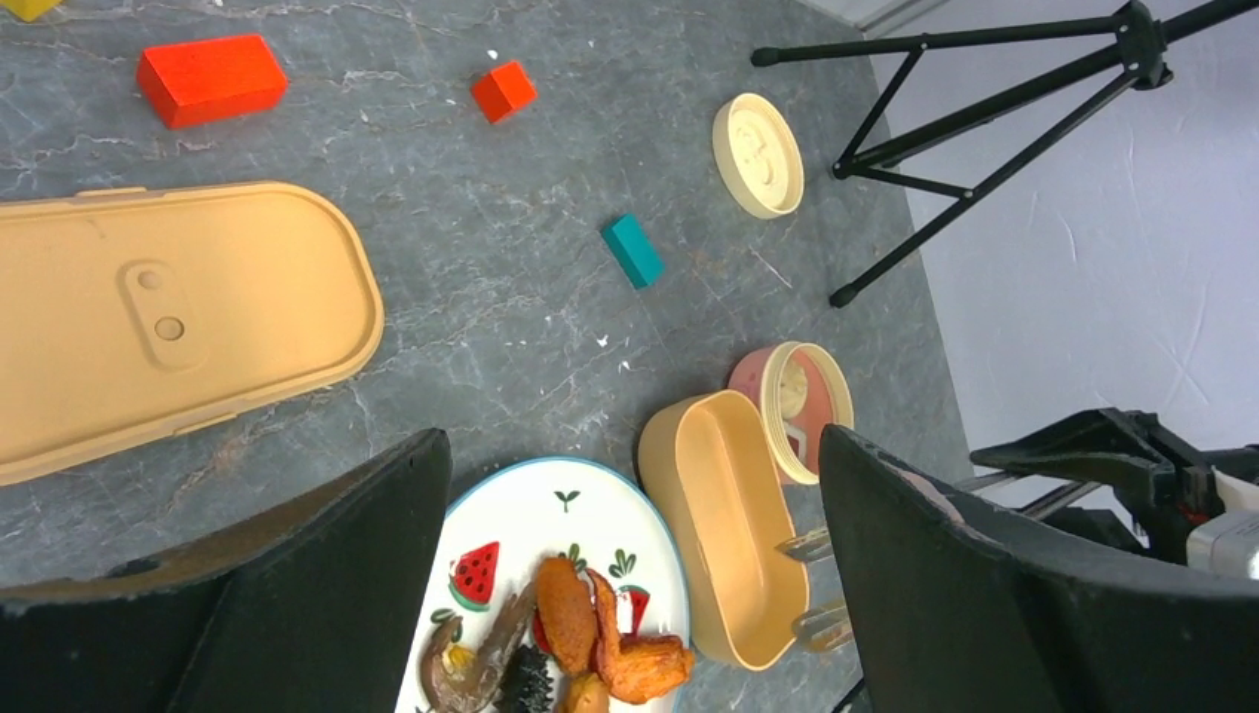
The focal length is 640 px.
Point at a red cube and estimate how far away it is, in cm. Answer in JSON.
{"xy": [504, 89], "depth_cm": 39.1}
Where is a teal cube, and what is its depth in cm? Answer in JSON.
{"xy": [634, 248], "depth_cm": 46.3}
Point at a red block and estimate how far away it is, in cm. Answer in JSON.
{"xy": [211, 76], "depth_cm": 28.0}
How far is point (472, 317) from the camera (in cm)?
37.7
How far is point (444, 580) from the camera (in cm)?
32.8
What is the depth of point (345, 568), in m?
0.095
